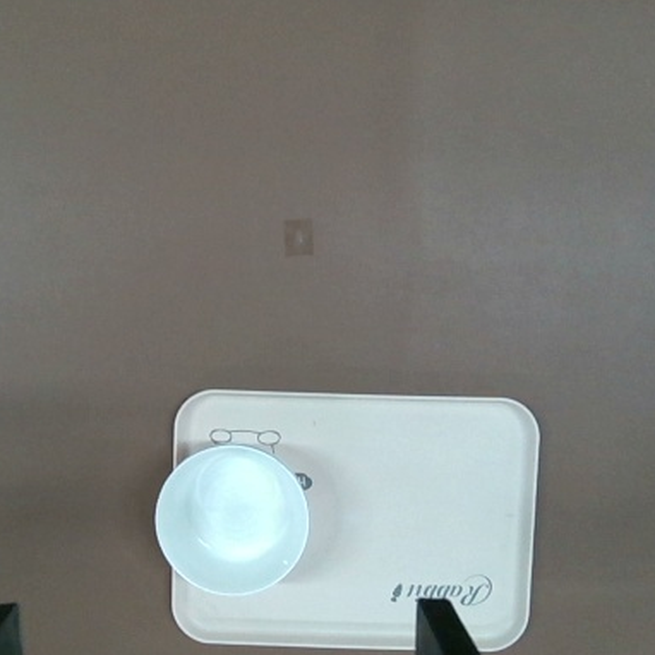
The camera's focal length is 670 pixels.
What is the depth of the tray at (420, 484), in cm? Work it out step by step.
Physical size ≈ 21.9 cm
Edges: (351, 646), (357, 394)
Size in the image = sqrt((357 - 351)^2 + (646 - 394)^2) = 252 px
Distance from the camera = focal length * physical size / size in the image = 670 * 21.9 / 252 = 58.2 cm
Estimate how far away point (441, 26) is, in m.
0.541
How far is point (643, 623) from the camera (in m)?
0.571
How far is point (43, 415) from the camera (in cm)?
56.9
